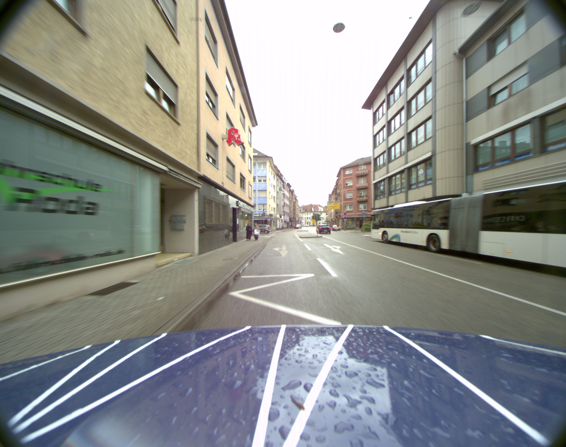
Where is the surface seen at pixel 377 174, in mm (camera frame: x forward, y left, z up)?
(25347, -11911, 6553)

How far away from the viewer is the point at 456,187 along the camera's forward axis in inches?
560

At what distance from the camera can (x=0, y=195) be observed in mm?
2849

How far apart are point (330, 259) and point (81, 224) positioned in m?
8.14

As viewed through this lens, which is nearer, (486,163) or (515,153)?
(515,153)

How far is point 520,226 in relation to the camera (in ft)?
26.5

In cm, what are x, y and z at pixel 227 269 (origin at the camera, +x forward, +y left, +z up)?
(713, 204, -158)

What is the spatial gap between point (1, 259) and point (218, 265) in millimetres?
5231

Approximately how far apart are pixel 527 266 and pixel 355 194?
148 feet

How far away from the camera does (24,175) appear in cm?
312

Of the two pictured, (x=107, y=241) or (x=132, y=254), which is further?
(x=132, y=254)

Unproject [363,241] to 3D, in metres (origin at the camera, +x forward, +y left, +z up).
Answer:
(17.16, -6.86, -1.41)

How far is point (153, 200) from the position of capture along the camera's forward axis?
6141 millimetres

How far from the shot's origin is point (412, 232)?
39.9ft

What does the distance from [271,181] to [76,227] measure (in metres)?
41.0

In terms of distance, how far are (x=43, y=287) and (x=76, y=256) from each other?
0.72 m

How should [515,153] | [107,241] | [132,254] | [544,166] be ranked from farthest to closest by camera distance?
[515,153] > [544,166] > [132,254] > [107,241]

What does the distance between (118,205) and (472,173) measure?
19390mm

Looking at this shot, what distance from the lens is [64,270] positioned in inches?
147

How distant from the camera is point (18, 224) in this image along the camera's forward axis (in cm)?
354

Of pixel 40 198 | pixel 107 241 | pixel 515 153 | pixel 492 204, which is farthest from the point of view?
pixel 515 153

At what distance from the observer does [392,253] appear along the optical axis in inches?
419
